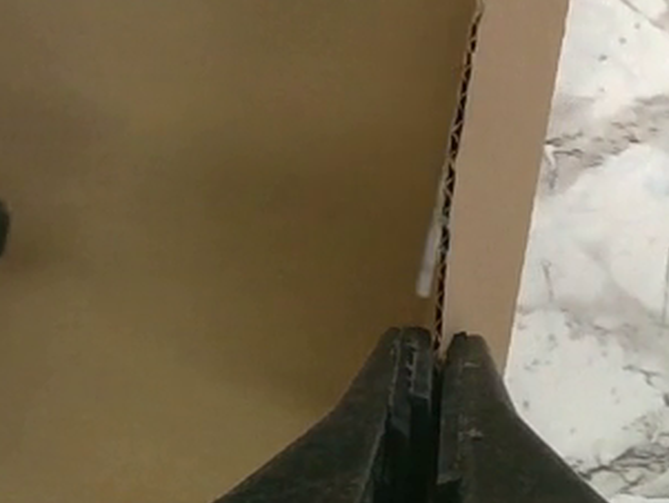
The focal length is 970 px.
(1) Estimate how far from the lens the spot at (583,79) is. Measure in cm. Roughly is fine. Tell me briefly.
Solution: Maybe 26 centimeters.
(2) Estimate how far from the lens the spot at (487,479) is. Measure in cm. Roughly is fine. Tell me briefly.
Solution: Maybe 9 centimeters.
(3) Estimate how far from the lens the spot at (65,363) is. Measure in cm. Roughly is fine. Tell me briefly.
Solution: Maybe 24 centimeters.
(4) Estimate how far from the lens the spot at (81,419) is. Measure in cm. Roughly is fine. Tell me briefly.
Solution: Maybe 24 centimeters.
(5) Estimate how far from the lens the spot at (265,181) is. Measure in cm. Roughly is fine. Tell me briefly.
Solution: Maybe 24 centimeters.
